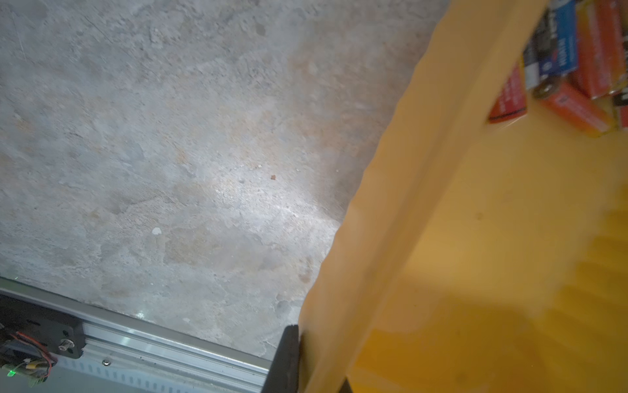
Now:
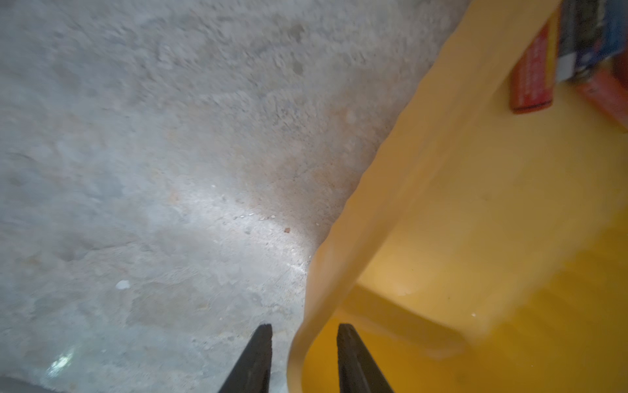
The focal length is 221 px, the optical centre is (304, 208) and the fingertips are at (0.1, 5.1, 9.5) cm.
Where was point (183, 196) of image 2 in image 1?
[188, 155]
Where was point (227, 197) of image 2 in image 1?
[221, 153]
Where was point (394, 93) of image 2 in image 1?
[348, 39]
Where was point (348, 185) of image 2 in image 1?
[319, 132]
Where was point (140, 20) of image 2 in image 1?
[133, 10]
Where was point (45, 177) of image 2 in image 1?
[91, 149]
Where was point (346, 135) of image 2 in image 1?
[311, 85]
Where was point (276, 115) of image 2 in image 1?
[249, 76]
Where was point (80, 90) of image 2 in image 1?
[102, 76]
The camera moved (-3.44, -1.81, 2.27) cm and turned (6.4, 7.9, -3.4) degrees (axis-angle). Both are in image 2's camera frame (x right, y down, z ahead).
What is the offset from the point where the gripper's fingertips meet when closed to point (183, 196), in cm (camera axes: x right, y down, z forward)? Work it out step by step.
Same point in image 1: (188, 155)
Lens distortion: small
With the camera's turn undone = (188, 155) rotated by (-6.4, -7.9, 3.4) degrees = (152, 169)
Parallax in x = 152 - 183 = -31 px
Pixels from centre = 152 - 304 = -152 px
Depth = (focal length × move right - pixels from centre × move ahead) / parallax = (221 × (-3.44) - (-152) × 2.27) / (-31) = (-760.24 - (-345.04)) / (-31) = -415.2 / (-31) = 13.4 cm
Right of the camera = (x - centre x) × depth / focal length = (183 - 304) × 13.4 / 221 = -7.3 cm
Down from the camera = (y - centre y) × depth / focal length = (196 - 208) × 13.4 / 221 = -0.7 cm
From the fingertips = (right, down, depth) - fingertips = (-7.3, -0.7, 13.4) - (0.1, 5.1, 9.5) = (-7.4, -5.8, 3.9) cm
Would the fingertips close on that exact spot? no
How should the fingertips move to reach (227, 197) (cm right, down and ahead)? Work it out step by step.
Same point in image 1: (221, 153)
Lens distortion: small
With the camera's turn undone = (221, 153) rotated by (-6.4, -7.9, 3.4) degrees = (189, 170)
Parallax in x = 189 - 227 = -38 px
Pixels from centre = 189 - 304 = -115 px
Depth = (focal length × move right - pixels from centre × move ahead) / parallax = (221 × (-3.44) - (-115) × 2.27) / (-38) = (-760.24 - (-261.05)) / (-38) = -499.19 / (-38) = 13.1 cm
Right of the camera = (x - centre x) × depth / focal length = (227 - 304) × 13.1 / 221 = -4.6 cm
Down from the camera = (y - centre y) × depth / focal length = (197 - 208) × 13.1 / 221 = -0.7 cm
From the fingertips = (right, down, depth) - fingertips = (-4.6, -0.7, 13.1) - (0.1, 5.1, 9.5) = (-4.7, -5.8, 3.6) cm
Would the fingertips close on that exact spot? no
